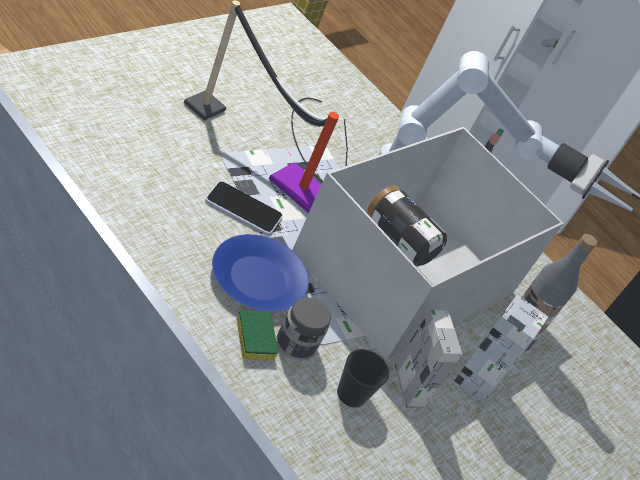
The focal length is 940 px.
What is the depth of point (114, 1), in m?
3.652
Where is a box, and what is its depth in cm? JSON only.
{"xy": [501, 348], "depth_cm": 170.6}
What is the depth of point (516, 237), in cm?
198.0
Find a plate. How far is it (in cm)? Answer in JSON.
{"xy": [260, 272], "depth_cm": 183.1}
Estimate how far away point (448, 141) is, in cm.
199.8
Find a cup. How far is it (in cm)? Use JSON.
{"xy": [363, 372], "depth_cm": 170.8}
